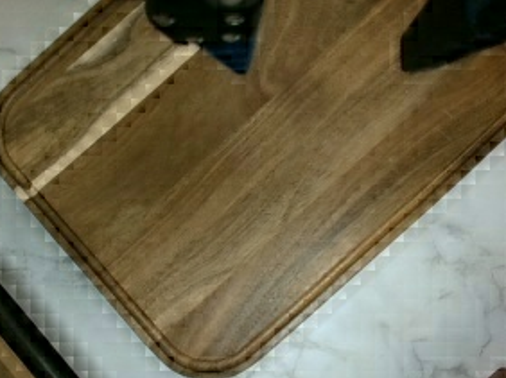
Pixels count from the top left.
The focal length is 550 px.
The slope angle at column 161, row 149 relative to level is 1 deg.
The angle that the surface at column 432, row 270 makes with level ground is 0 deg.
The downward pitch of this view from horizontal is 82 deg.
